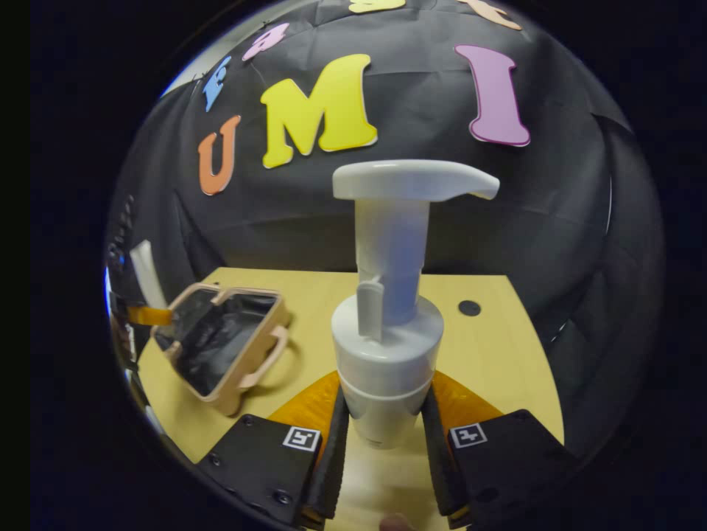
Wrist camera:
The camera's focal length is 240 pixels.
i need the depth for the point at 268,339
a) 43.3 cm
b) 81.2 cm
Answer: a) 43.3 cm
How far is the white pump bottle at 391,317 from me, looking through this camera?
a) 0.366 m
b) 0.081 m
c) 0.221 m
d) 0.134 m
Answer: b) 0.081 m
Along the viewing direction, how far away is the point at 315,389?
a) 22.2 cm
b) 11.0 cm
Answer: b) 11.0 cm
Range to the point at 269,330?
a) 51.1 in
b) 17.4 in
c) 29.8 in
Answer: b) 17.4 in
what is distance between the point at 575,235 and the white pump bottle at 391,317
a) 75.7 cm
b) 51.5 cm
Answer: a) 75.7 cm
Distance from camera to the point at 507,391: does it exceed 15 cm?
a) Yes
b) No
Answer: a) Yes
